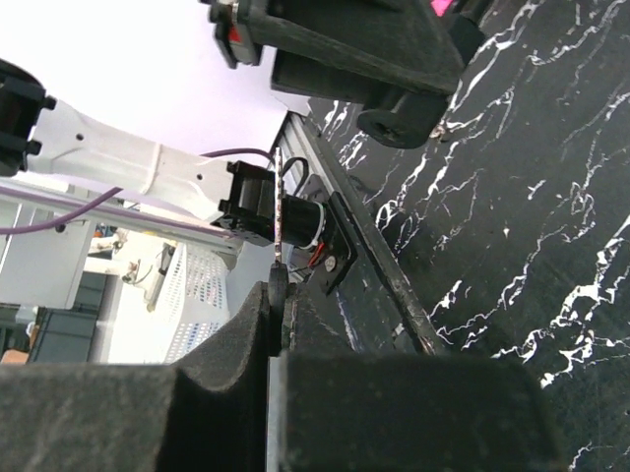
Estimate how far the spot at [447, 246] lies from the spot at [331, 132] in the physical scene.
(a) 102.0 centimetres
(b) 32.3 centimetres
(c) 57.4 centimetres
b
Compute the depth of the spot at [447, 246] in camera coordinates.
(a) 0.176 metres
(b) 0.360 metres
b
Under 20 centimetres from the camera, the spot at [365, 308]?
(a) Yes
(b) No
b
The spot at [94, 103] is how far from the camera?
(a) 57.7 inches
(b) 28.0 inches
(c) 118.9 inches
b
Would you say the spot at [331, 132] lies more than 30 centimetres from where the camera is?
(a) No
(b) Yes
b
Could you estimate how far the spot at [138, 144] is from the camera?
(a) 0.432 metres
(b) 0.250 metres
a
